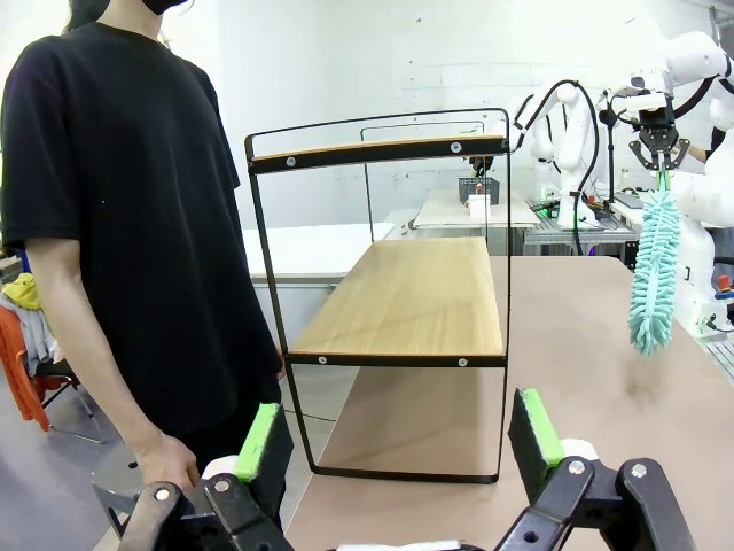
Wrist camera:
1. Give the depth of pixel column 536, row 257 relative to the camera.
1073 mm
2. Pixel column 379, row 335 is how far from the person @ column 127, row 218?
338 mm
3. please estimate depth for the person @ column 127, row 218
441 mm
